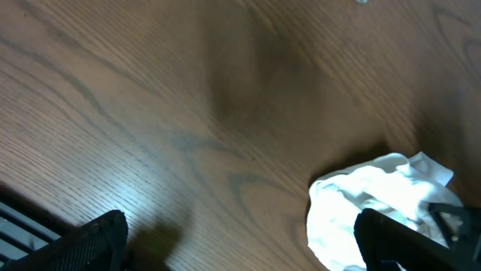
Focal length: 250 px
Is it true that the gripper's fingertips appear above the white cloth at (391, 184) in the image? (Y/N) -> N.
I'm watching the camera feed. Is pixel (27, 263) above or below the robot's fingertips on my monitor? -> Below.
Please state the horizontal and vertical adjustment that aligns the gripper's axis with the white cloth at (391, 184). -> 21.4 centimetres right, then 14.2 centimetres down.
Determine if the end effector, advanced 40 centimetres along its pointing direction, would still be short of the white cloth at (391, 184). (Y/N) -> N.
